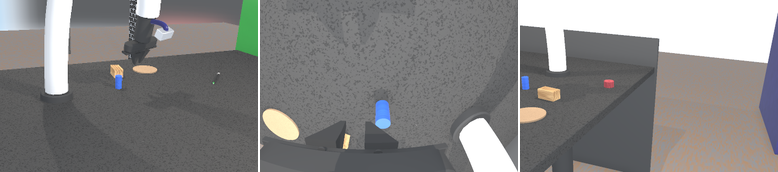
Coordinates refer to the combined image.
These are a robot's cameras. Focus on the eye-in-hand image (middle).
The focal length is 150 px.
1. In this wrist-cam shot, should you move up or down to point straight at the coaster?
Down.
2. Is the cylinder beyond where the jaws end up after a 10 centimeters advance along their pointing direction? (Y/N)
N.
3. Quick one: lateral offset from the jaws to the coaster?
Left 16.9 centimeters.
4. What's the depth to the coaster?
25.8 centimeters.
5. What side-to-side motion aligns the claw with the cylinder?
Right 3.1 centimeters.
